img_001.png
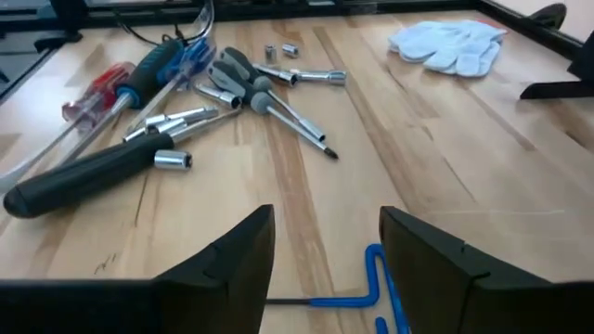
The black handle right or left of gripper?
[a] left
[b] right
a
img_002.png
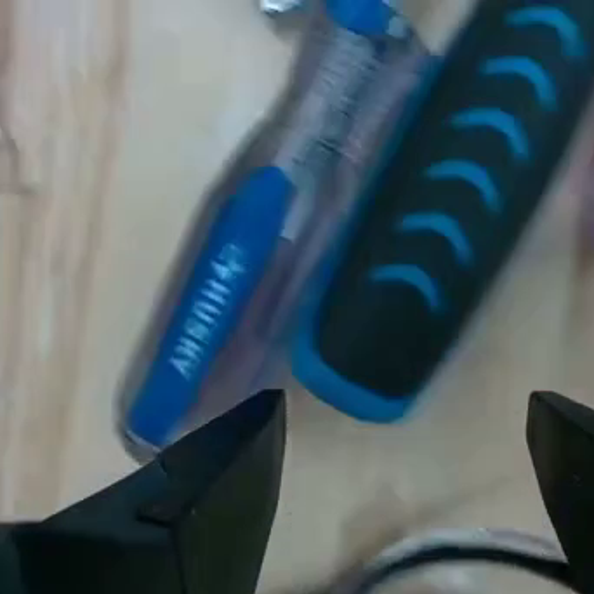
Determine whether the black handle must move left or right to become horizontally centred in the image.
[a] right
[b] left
b
